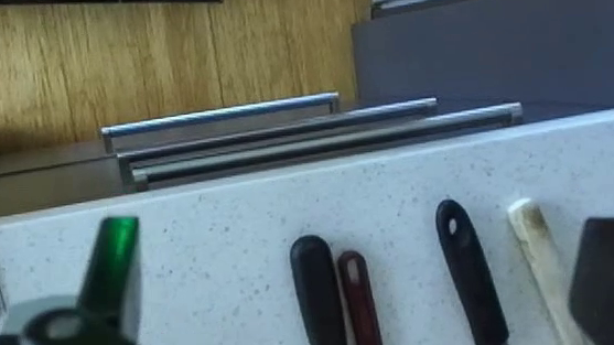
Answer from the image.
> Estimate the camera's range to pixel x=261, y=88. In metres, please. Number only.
1.456
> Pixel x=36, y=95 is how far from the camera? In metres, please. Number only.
1.327
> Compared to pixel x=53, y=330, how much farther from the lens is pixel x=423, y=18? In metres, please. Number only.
1.142
